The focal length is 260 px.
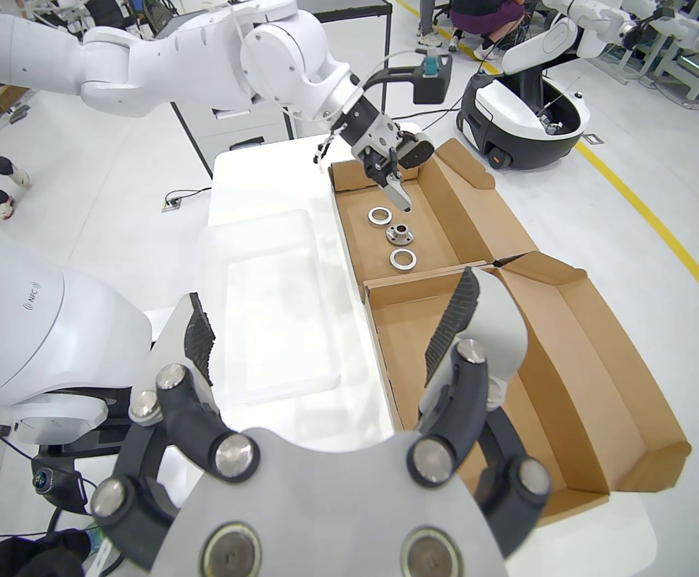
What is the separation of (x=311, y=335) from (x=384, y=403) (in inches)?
6.17

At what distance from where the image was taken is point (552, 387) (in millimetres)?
330

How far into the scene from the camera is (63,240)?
154.6cm

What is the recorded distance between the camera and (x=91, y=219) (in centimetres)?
162.0

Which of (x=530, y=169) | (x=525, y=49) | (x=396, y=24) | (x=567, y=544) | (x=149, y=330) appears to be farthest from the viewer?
(x=396, y=24)

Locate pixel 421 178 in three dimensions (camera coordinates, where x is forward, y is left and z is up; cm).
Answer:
(61.2, -20.0, 23.5)

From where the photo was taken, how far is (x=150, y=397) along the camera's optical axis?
2.99 inches

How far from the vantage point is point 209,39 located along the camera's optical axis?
0.280 m

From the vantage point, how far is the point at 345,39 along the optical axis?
0.787 m

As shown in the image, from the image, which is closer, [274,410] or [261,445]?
[261,445]

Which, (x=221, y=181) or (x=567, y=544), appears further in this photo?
(x=221, y=181)

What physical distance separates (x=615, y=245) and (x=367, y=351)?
1.680 m

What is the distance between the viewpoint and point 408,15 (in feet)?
10.565

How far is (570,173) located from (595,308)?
1.665 meters

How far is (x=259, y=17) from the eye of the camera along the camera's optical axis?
26.9cm

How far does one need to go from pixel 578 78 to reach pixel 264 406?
3655mm

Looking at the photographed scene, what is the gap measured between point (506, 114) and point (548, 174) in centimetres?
50.2

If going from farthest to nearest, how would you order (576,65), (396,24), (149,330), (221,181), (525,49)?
1. (396,24)
2. (576,65)
3. (525,49)
4. (221,181)
5. (149,330)

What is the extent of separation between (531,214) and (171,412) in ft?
5.969

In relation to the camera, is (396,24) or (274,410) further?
(396,24)

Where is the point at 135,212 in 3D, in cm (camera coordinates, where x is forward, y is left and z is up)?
(162.8, 125.5, 41.0)

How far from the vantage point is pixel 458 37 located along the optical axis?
254.7cm

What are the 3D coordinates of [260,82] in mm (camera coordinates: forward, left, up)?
(307, 90, 234)
